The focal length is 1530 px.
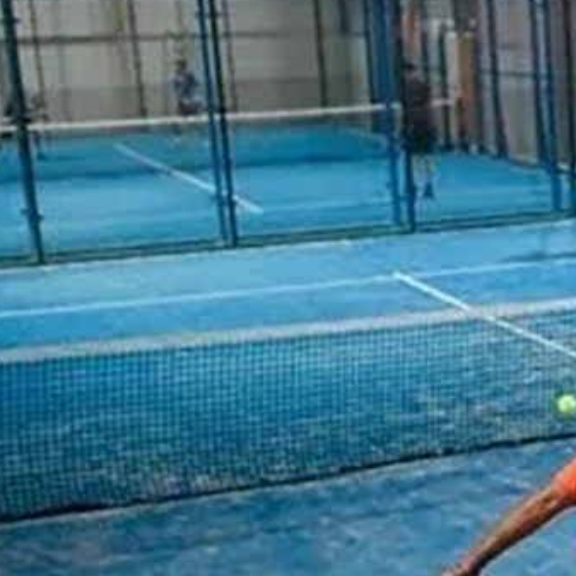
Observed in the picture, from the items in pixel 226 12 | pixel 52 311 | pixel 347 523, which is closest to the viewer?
pixel 347 523

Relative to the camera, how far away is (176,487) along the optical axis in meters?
8.76

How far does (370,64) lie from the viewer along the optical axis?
27293 mm

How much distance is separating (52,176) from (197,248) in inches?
420

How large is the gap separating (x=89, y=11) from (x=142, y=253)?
1587cm

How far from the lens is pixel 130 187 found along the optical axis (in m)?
25.6

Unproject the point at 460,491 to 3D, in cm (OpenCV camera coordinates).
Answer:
(97, 114, 850)

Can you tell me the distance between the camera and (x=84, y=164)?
29.9 metres

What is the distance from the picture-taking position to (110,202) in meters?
23.6

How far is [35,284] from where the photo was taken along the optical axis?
52.8 feet

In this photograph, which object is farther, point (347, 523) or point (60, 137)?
point (60, 137)

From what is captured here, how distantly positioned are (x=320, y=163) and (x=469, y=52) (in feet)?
11.4

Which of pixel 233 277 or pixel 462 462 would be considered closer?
pixel 462 462

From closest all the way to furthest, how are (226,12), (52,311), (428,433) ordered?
(428,433) → (52,311) → (226,12)

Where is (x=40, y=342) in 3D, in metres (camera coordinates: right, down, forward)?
(-2.12, 0.47, 13.03)

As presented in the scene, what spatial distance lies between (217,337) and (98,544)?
169cm

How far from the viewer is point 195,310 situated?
14.2 meters

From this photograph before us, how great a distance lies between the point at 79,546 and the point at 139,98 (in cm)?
2465

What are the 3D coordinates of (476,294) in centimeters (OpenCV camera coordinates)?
(174, 7, 1420)

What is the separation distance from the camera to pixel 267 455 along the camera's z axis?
30.5 feet

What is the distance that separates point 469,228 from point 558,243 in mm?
1688

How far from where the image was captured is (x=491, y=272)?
15.4m

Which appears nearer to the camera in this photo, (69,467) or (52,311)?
(69,467)
